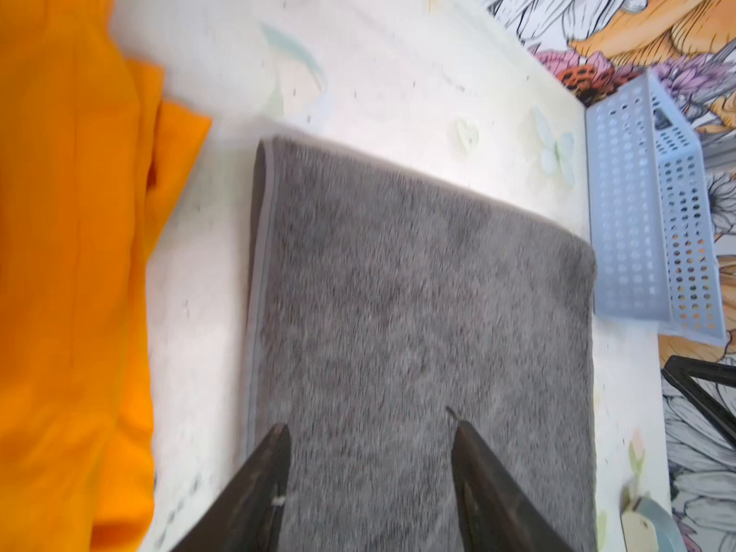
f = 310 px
Taking depth into account, what's the distance between the towel @ (419,311) and point (251,321)? I need it in centimetres. Just the number.
12.9

Please report the distance between the lens and the towel @ (419,311). I need it in centimetres. Just the number.
25.1

Which one is deeper in the image, point (177,40) or the pale blue perforated basket @ (631,215)?
pale blue perforated basket @ (631,215)

Is the camera more than 20cm away from point (438,188)? True or false?
true

Tell me how far into the scene point (608,137) sits, measured from the camera. I need it in centimetres. Just the number.
44.4

Is point (684,433) more in the foreground than point (72,509)? True or false?
false

Please give distance of the pale blue perforated basket @ (631,215) from point (438,188). I need it in centimetres. Just the number.
32.6

Tell me the distance from the viewpoint to point (543,333). I need it in centimetres. Just the number.
33.8

